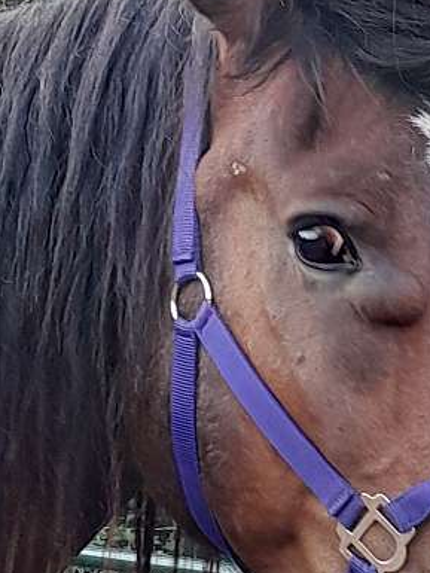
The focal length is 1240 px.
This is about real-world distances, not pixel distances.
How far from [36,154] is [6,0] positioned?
0.67 metres

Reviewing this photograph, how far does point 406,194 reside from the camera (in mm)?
1441

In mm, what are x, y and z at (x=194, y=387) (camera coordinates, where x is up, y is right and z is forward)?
(-125, -26, 1534)

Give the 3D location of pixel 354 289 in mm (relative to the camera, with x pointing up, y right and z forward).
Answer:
(-3, 159, 1412)

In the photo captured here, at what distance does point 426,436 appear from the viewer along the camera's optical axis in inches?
53.7

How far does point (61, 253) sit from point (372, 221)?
44cm

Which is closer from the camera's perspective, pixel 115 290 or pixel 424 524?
pixel 424 524

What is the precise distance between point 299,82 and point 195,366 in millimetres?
368

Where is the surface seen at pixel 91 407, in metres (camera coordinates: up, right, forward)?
(-0.16, -0.17, 1.66)

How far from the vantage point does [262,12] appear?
5.13ft

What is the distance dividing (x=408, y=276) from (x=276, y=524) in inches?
13.6

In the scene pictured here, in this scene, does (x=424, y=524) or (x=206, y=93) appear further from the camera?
(x=206, y=93)

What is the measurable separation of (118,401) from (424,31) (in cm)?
61

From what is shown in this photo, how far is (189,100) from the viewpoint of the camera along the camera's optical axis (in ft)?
5.33

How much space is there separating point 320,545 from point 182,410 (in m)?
0.24

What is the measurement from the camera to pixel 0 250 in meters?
1.68

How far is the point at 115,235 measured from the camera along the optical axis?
163cm

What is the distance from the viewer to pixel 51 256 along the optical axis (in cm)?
166

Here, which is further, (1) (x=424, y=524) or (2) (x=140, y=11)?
(2) (x=140, y=11)

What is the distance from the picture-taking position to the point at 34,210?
1.67 meters

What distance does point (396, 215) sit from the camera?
143 centimetres
